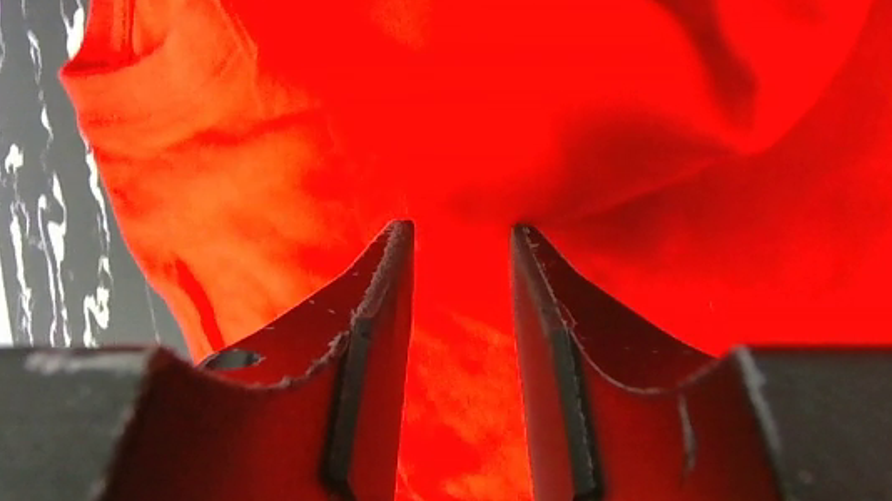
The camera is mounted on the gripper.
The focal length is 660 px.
Which way must you shift to be aligned with the red cloth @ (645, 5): left or right? -> right
